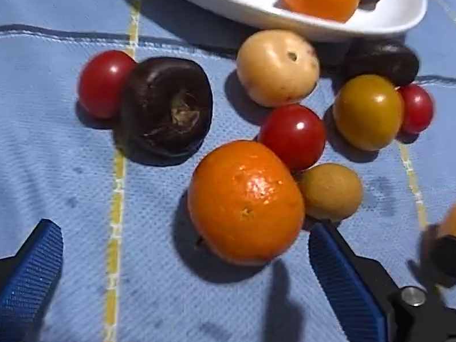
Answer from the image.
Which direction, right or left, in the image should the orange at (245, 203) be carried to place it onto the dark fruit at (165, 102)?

left

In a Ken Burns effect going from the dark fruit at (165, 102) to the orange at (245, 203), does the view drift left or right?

right

